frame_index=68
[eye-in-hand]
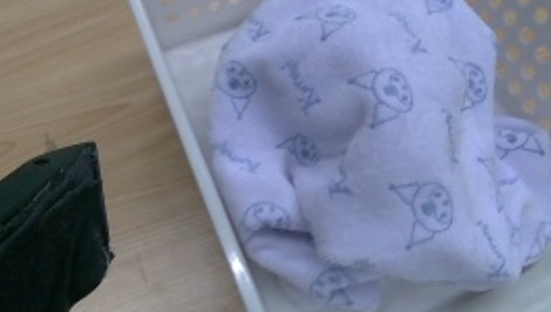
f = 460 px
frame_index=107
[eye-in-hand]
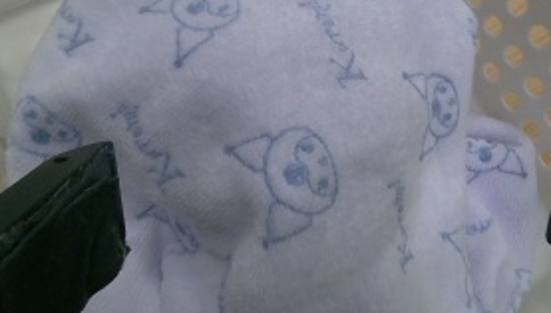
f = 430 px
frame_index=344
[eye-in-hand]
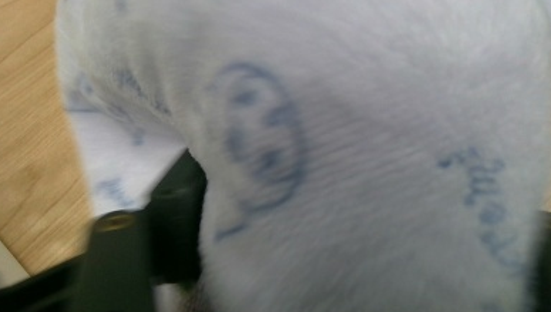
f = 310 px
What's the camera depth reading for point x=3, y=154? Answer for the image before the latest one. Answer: 165 millimetres
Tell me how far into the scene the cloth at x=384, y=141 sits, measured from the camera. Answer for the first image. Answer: 189 millimetres
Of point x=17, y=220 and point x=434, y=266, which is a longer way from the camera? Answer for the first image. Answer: point x=434, y=266
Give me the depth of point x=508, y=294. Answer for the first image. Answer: 242 millimetres
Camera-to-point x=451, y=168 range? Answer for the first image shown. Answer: 196 millimetres
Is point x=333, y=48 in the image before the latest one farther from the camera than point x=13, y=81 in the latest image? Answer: no
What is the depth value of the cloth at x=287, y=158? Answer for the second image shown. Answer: 104 millimetres
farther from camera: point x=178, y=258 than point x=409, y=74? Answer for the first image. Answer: yes
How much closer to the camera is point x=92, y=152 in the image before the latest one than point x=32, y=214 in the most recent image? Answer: 56 millimetres
